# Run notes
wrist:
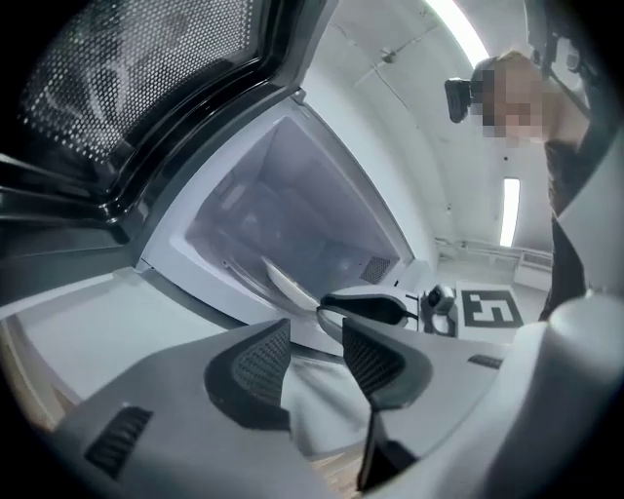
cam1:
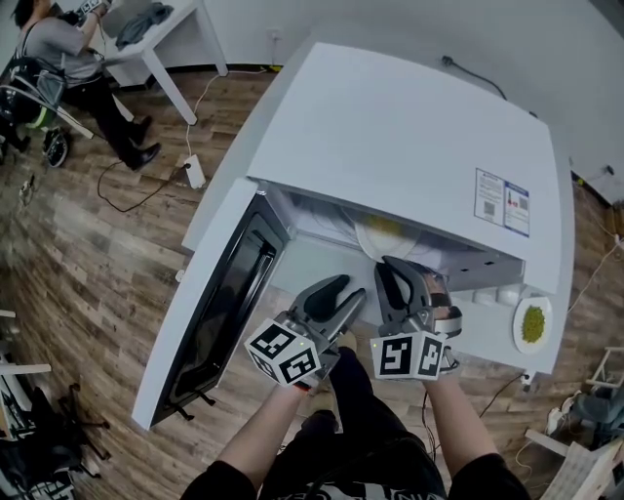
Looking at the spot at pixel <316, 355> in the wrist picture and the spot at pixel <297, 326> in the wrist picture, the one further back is the spot at pixel <316, 355> in the wrist picture.
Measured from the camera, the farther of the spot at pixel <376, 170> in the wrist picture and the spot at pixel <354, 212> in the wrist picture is the spot at pixel <376, 170> in the wrist picture.
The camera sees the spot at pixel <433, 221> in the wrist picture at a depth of 2469 mm.
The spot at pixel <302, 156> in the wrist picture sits 181 mm from the camera.
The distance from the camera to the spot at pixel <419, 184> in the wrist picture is 2085 mm.
